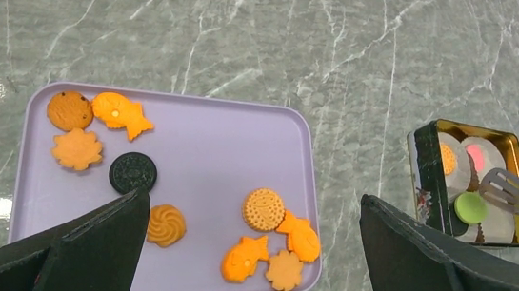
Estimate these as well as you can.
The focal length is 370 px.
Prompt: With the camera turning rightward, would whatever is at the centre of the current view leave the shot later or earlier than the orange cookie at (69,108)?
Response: later

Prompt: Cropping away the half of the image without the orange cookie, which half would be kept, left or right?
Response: left

